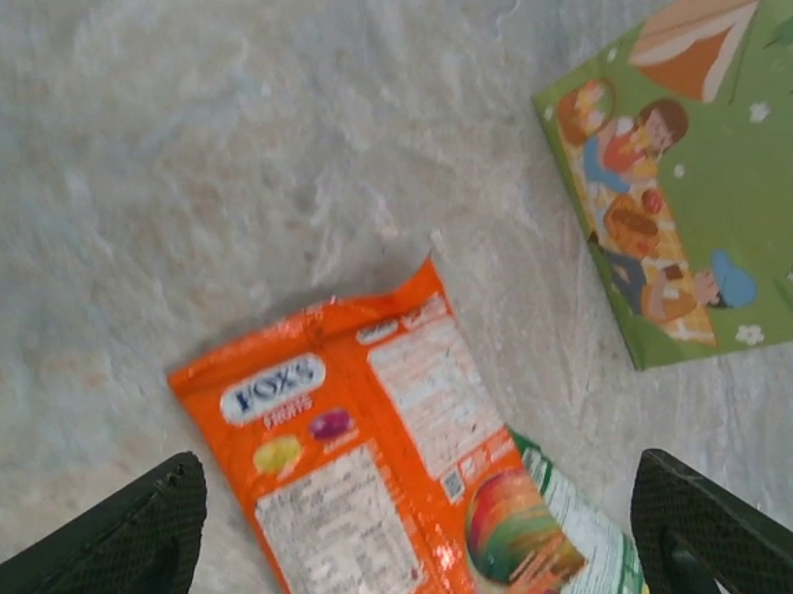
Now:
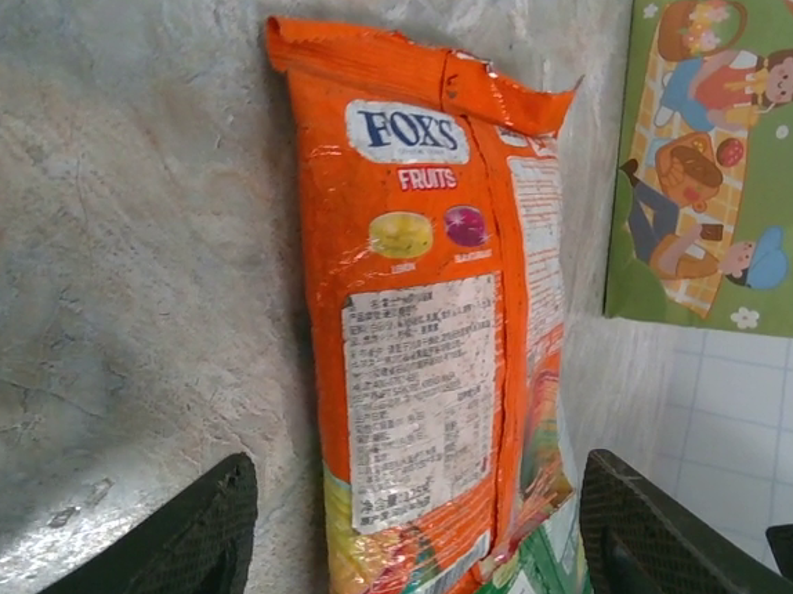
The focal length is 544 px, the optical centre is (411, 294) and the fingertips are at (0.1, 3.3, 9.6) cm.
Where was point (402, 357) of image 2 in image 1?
[302, 526]
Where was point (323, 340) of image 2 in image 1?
[255, 531]
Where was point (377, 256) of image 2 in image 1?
[265, 473]
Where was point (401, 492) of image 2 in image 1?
out of view
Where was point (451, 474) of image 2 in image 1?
[376, 590]
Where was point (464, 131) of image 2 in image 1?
[321, 357]
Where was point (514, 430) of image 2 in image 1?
[444, 539]
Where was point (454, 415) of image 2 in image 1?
[363, 549]
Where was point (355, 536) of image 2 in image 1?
out of view
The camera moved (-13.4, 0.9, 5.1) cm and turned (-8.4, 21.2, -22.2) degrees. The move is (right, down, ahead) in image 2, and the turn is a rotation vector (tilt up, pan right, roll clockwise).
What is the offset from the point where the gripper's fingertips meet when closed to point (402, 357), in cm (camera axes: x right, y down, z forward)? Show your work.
In image 1: (302, 526)
Lens distortion: small
With the camera's turn undone = (302, 526) rotated by (8.4, -21.2, 22.2) degrees = (-1, 364)
Disparity in x = -1 - 402 = -403 px
Pixels from centre = -1 - 411 = -412 px
Depth = (focal length * move right - pixels from centre * move ahead) / disparity = (544 * (-13.4) - (-412) * 5.1) / (-403) = (-7289.6 - (-2101.2)) / (-403) = -5188.4 / (-403) = 12.9 cm
Right of the camera = (x - centre x) * depth / focal length = (402 - 411) * 12.9 / 544 = -0.2 cm
Down from the camera = (y - centre y) * depth / focal length = (357 - 294) * 12.9 / 544 = 1.5 cm
Offset = (right, down, depth) - fingertips = (-0.2, 1.5, 12.9) - (0.1, 3.3, 9.6) = (-0.3, -1.8, 3.3) cm
Between the fingers? no
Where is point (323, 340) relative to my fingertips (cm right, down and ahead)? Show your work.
In image 1: (255, 531)
Lens distortion: small
With the camera's turn undone = (255, 531) rotated by (8.4, -21.2, 22.2) degrees = (-67, 353)
Disparity in x = -67 - 323 = -390 px
Pixels from centre = -67 - 411 = -478 px
Depth = (focal length * move right - pixels from centre * move ahead) / disparity = (544 * (-13.4) - (-478) * 5.1) / (-390) = (-7289.6 - (-2437.8)) / (-390) = -4851.8 / (-390) = 12.4 cm
Right of the camera = (x - centre x) * depth / focal length = (323 - 411) * 12.4 / 544 = -2.0 cm
Down from the camera = (y - centre y) * depth / focal length = (340 - 294) * 12.4 / 544 = 1.0 cm
Offset = (right, down, depth) - fingertips = (-2.0, 1.0, 12.4) - (0.1, 3.3, 9.6) = (-2.1, -2.3, 2.8) cm
Between the fingers? no
